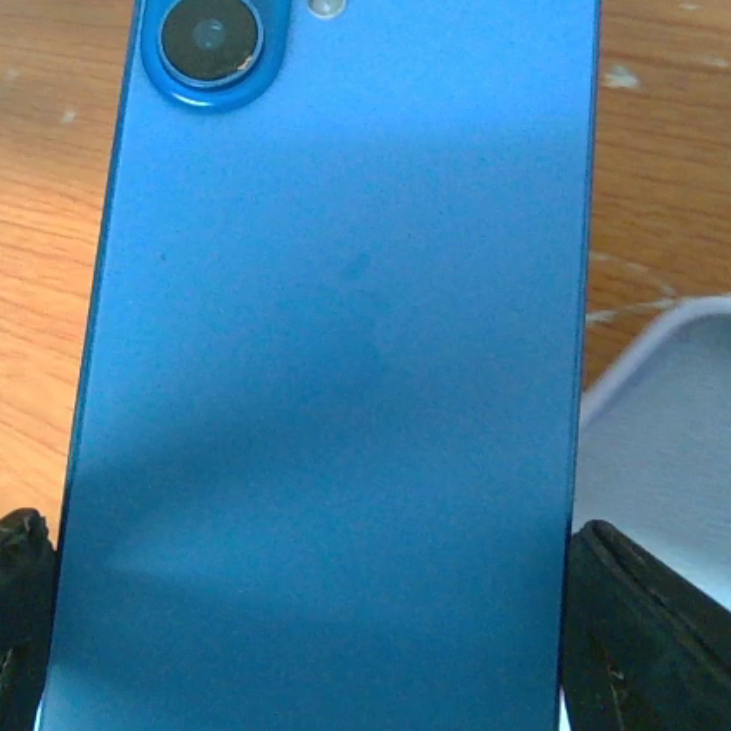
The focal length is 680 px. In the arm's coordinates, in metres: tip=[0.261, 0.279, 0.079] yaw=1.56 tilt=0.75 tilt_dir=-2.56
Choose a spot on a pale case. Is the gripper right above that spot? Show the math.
Pale case: pixel (718, 454)
Where the gripper would land: (311, 542)
Error right in the image ~ 0.053 m
Error up in the image ~ 0.009 m
Image right, in the arm's axes = (cos(yaw), sin(yaw)) = (cos(1.56), sin(1.56)) = (0.011, 1.000)
Image up, in the arm's axes = (-sin(yaw), cos(yaw)) = (-1.000, 0.011)
Move = error right * image right + error up * image up = 0.053 * (0.011, 1.000) + 0.009 * (-1.000, 0.011) = (-0.008, 0.053) m
Goal = tip + move = (0.261, 0.279) + (-0.008, 0.053) = (0.253, 0.332) m
Distance to move = sqrt((-0.008)**2 + 0.053**2) = 0.054 m
Lined up (within 0.02 m)? 0.054 >= 0.02, so no
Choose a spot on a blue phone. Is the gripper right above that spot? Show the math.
Blue phone: pixel (336, 350)
Where the gripper would land: (311, 542)
Error right in the image ~ 0.006 m
Error up in the image ~ 0.027 m
Image right, in the arm's axes = (cos(yaw), sin(yaw)) = (cos(1.56), sin(1.56)) = (0.011, 1.000)
Image up, in the arm's axes = (-sin(yaw), cos(yaw)) = (-1.000, 0.011)
Move = error right * image right + error up * image up = 0.006 * (0.011, 1.000) + 0.027 * (-1.000, 0.011) = (-0.027, 0.006) m
Goal = tip + move = (0.261, 0.279) + (-0.027, 0.006) = (0.234, 0.285) m
Distance to move = sqrt((-0.027)**2 + 0.006**2) = 0.028 m
Lined up (within 0.02 m)? 0.028 >= 0.02, so no
